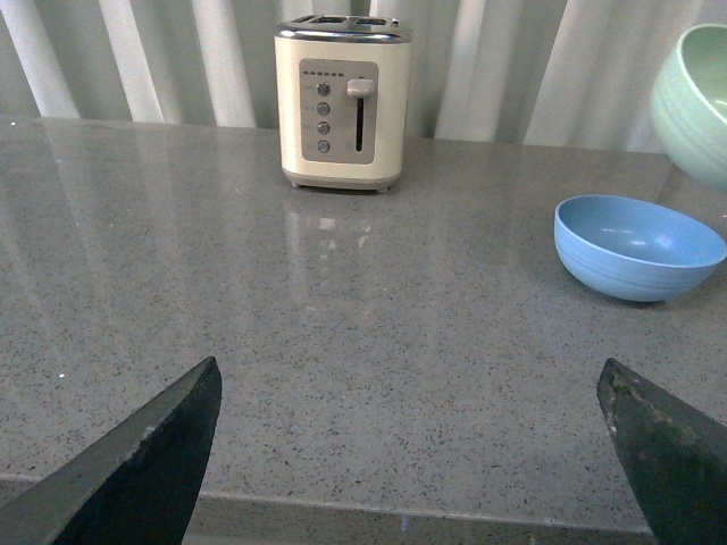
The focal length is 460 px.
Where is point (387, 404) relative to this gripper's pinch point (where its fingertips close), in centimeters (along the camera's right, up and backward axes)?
(0.6, -5.7, -18.1)

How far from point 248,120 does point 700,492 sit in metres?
0.83

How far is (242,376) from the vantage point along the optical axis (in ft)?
0.98

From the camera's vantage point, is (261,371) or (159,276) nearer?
(261,371)

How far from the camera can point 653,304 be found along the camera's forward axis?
1.258ft

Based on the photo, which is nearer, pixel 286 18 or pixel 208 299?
pixel 208 299

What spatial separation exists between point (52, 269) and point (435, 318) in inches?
13.34

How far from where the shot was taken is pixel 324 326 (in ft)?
1.14

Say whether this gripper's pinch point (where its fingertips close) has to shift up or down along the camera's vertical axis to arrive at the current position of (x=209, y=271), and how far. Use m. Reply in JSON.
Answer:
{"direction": "up", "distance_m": 0.028}

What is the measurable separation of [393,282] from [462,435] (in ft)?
0.54

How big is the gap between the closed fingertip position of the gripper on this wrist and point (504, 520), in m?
0.17

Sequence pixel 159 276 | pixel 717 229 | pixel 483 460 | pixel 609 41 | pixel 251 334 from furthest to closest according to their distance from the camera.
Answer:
pixel 609 41 > pixel 717 229 > pixel 159 276 > pixel 251 334 > pixel 483 460

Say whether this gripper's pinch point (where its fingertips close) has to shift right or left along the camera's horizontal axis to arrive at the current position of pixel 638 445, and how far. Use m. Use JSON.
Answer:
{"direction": "right", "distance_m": 0.044}

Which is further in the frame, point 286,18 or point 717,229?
point 286,18

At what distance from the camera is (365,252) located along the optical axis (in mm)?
444

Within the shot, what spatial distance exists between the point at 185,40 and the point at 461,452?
30.79 inches

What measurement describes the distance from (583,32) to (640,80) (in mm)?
132

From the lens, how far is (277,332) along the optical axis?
0.34m

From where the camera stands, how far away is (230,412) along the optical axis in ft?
0.90

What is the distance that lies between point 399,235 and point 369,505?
29.8cm

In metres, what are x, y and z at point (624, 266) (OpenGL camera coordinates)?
(0.197, 0.010, -0.340)

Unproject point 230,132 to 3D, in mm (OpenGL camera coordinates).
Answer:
(-231, 256, -785)

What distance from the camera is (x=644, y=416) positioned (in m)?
0.09

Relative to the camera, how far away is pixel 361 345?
328mm

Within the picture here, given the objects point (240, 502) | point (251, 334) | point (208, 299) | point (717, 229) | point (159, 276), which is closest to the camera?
point (240, 502)

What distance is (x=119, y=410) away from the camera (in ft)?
0.89

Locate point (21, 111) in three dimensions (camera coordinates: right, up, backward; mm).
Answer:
(-637, 312, -836)
